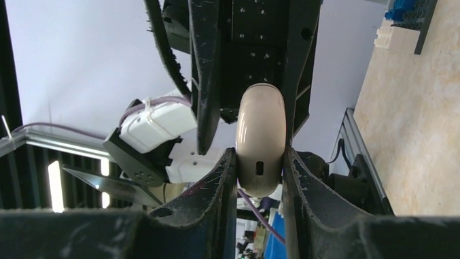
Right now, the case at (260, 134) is 2.6 cm from the gripper tips.
